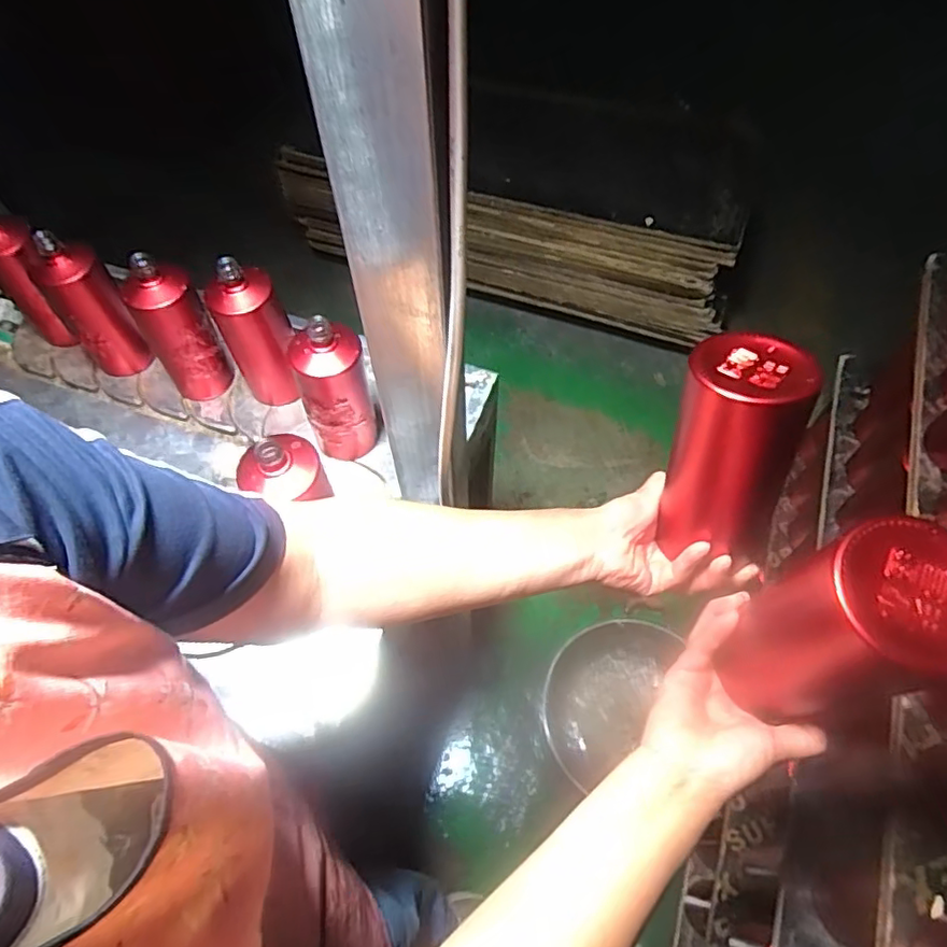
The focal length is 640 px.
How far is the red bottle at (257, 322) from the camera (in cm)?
83.2
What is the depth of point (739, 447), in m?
0.43
